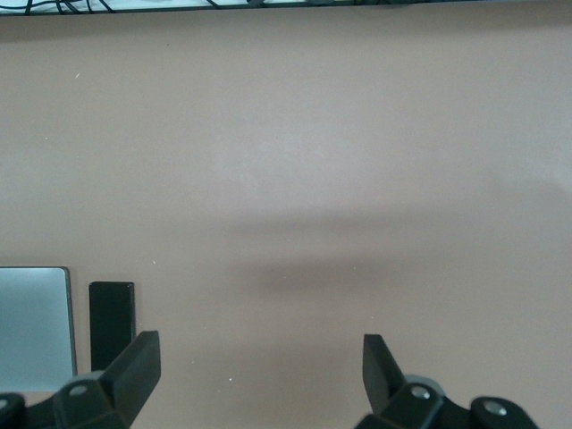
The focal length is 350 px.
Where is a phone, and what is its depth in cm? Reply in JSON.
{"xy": [112, 323], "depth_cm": 56.3}
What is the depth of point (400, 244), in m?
0.551
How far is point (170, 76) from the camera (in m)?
0.535
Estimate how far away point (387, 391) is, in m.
0.113
